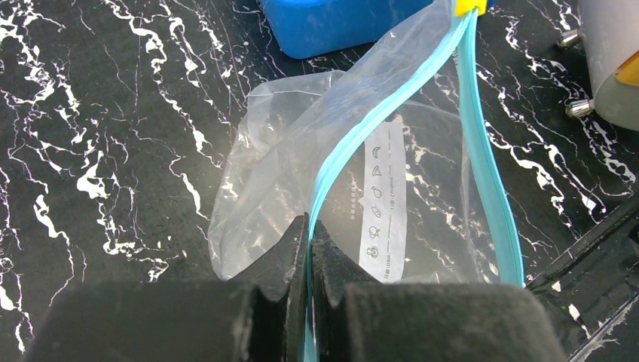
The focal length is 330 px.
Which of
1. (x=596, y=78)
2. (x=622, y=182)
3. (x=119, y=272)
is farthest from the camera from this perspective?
(x=622, y=182)

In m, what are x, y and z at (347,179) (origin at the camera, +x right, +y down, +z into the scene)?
(0.040, -0.006, 0.381)

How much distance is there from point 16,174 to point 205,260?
0.755ft

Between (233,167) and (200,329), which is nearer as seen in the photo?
(200,329)

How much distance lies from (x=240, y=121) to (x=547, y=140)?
0.402m

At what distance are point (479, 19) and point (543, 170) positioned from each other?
0.254 meters

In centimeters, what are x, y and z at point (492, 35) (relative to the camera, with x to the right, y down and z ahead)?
(26.9, -22.3, 48.6)

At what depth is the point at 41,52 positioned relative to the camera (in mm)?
406

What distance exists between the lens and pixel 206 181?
36.8cm

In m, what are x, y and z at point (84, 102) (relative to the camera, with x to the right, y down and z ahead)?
(-0.276, -0.098, 0.387)

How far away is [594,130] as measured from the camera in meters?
0.443

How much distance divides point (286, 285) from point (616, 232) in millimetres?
494

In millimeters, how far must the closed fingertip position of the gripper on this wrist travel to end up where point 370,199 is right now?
238

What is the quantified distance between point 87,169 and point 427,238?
1.279ft

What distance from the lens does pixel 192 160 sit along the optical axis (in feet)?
1.230

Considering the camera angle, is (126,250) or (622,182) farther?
(622,182)

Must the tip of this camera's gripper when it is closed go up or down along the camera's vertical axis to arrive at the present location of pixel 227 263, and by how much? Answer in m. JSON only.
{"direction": "down", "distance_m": 0.064}

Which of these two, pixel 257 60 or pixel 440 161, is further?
pixel 257 60

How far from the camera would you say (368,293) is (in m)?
0.035

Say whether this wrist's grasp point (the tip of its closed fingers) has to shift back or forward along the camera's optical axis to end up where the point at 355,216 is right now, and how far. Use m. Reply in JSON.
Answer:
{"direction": "forward", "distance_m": 0.219}

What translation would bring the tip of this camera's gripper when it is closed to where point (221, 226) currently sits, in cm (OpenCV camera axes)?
(-9.8, 2.7, 20.2)

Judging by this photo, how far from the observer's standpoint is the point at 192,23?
443mm

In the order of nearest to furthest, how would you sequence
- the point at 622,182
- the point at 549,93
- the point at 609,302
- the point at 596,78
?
1. the point at 609,302
2. the point at 596,78
3. the point at 622,182
4. the point at 549,93

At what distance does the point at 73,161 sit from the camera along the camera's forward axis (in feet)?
1.185

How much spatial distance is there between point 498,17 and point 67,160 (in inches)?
24.62

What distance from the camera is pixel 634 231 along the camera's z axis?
397mm

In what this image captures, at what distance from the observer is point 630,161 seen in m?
0.430
